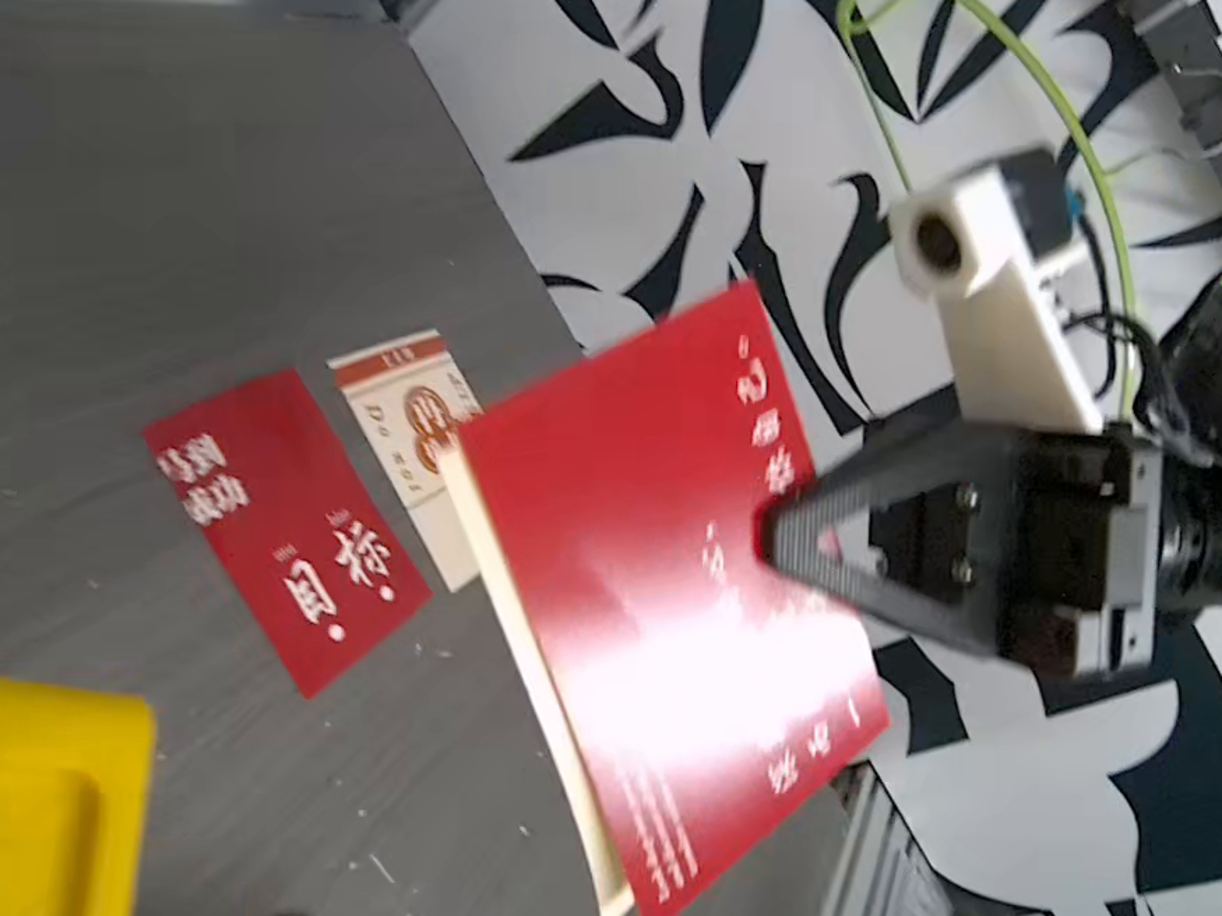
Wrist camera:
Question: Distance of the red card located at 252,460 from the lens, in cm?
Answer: Looks like 47.5 cm.

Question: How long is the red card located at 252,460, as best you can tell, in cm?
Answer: I make the red card located at 252,460 about 14.2 cm.

